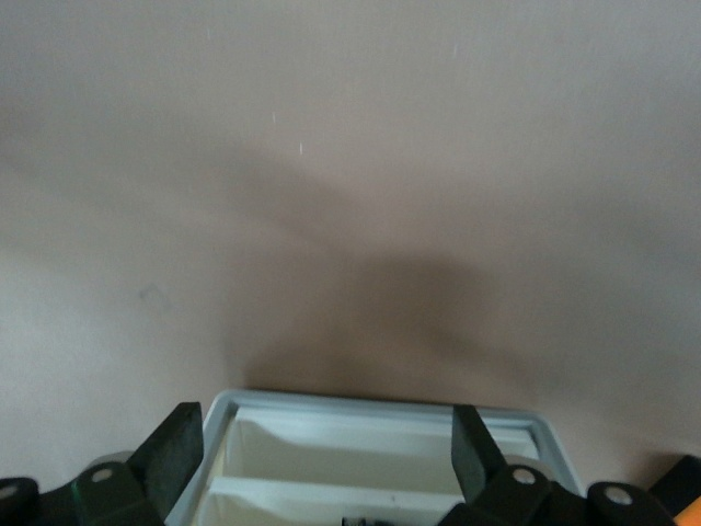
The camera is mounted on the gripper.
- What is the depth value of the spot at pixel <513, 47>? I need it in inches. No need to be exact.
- about 10 inches
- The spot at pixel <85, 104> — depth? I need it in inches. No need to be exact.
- about 11 inches
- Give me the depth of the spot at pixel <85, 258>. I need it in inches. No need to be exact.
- about 13 inches
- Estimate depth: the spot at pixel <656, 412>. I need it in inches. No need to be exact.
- about 14 inches
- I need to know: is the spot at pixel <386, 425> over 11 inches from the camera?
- yep
